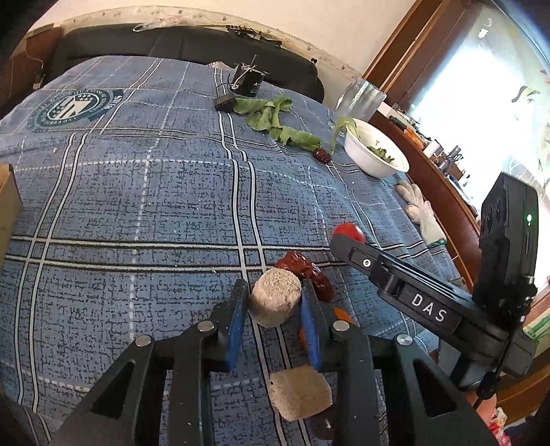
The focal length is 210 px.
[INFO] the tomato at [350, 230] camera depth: 17 cm
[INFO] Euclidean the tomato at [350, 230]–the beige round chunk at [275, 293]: 10 cm
